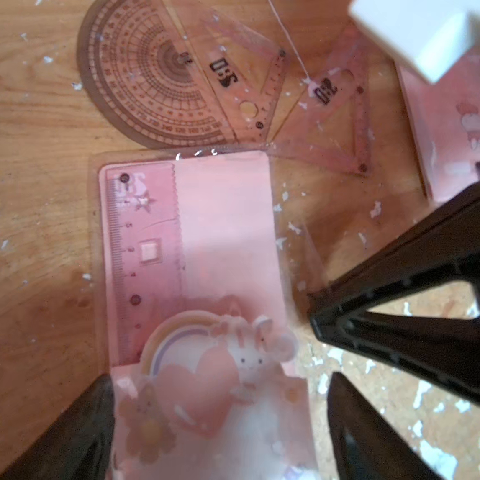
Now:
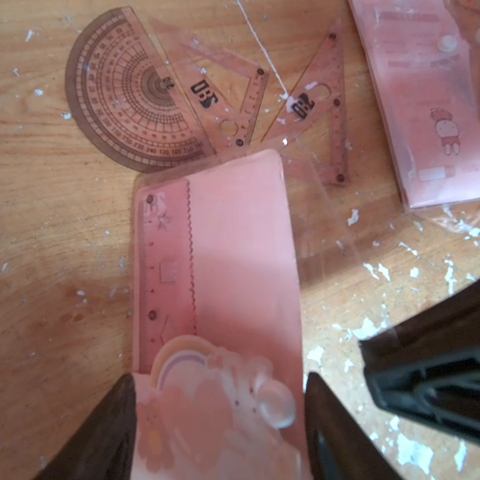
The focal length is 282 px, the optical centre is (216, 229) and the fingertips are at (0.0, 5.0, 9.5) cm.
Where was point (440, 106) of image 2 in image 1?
[466, 98]
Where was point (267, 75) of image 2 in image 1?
[289, 57]
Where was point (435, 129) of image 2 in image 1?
[461, 122]
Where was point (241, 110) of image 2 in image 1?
[262, 92]
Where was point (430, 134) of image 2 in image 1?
[456, 126]
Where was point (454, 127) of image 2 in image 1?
out of view
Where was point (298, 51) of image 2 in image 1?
[321, 35]
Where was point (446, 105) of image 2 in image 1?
[472, 98]
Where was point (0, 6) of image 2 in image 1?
out of view
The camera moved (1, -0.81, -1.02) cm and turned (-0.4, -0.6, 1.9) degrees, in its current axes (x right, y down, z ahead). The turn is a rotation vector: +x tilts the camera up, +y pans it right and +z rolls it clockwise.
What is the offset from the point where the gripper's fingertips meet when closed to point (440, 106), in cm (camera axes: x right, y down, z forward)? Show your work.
In image 1: (466, 98)
Lens distortion: small
With the camera's turn undone = (466, 98) rotated by (0.4, 0.6, -1.9) degrees = (468, 86)
Disparity in x = 468 − 440 = 28 px
Pixels from centre = 468 − 216 = 252 px
Depth = (focal length × move right − pixels from centre × move ahead) ÷ disparity = (282 × 1 − 252 × (-1.02)) ÷ 28 = (282 − (-257.04)) ÷ 28 = 539.04 ÷ 28 = 19.3 cm
Right of the camera ≈ 15.4 cm
Down from the camera ≈ -7.9 cm
From the fingertips = (right, down, depth) − fingertips = (15.4, -7.9, 19.3) − (0.0, 5.0, 9.5) = (15.4, -12.9, 9.8) cm
Between the fingers? no
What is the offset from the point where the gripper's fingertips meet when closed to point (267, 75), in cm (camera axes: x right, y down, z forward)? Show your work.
In image 1: (289, 57)
Lens distortion: small
With the camera's turn undone = (289, 57) rotated by (0.4, 0.6, -1.9) degrees = (287, 51)
Disparity in y = 51 − 75 = -24 px
Pixels from centre = 51 − 229 = -178 px
Depth = (focal length × move down − pixels from centre × move ahead) ÷ disparity = (282 × (-0.81) − (-178) × (-1.02)) ÷ (-24) = (-228.42 − 181.56) ÷ (-24) = -409.98 ÷ (-24) = 17.1 cm
Right of the camera ≈ 3.1 cm
Down from the camera ≈ -8.7 cm
From the fingertips = (right, down, depth) − fingertips = (3.1, -8.7, 17.1) − (0.0, 5.0, 9.5) = (3.1, -13.7, 7.6) cm
Between the fingers? no
